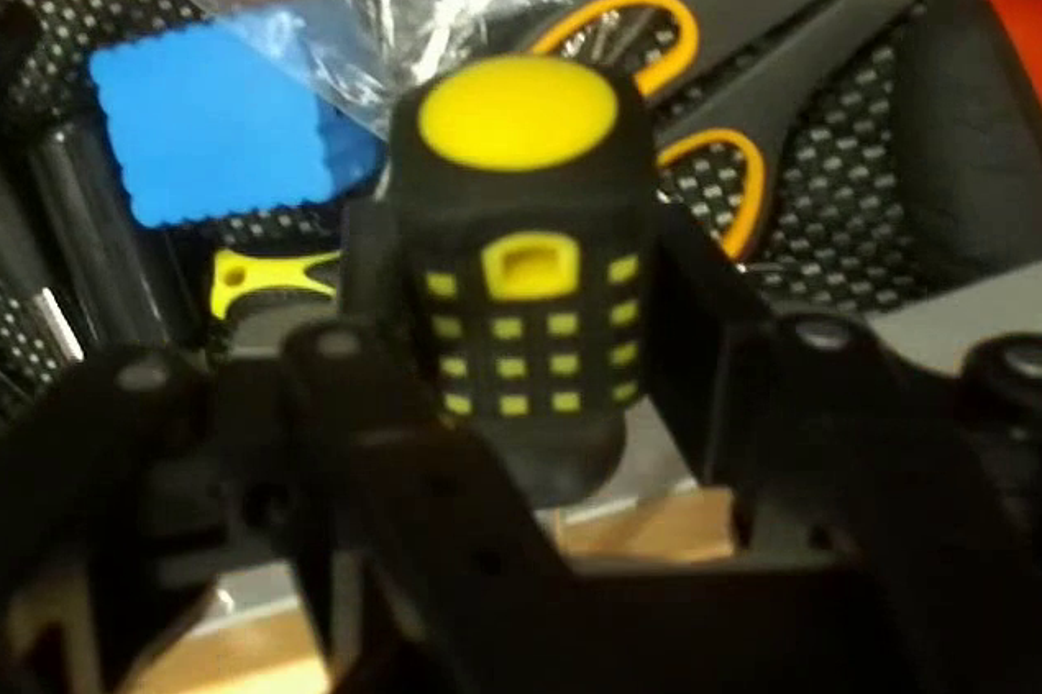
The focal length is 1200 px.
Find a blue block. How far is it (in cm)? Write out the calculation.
Location: (228, 143)
Endpoints: (220, 21), (265, 209)
Span in the image = sqrt((265 - 220)**2 + (209 - 21)**2) = 193 px
Real span ~ 4.6 cm
Depth = focal length * real span / span in the image = 1200 * 4.6 / 193 = 28.6 cm
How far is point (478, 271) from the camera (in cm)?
14.3
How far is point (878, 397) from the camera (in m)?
0.11
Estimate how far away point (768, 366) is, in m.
0.13
